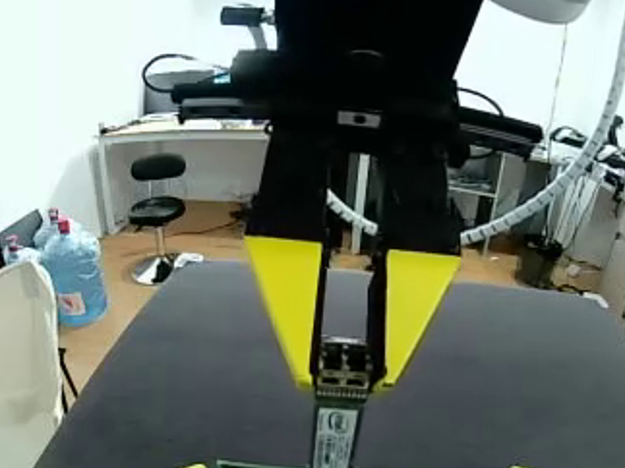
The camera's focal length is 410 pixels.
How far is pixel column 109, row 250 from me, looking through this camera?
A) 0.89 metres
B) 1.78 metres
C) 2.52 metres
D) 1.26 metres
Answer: C
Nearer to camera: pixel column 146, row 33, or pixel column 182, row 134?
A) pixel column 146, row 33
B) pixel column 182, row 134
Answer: B
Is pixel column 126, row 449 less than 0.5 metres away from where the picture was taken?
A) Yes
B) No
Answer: A
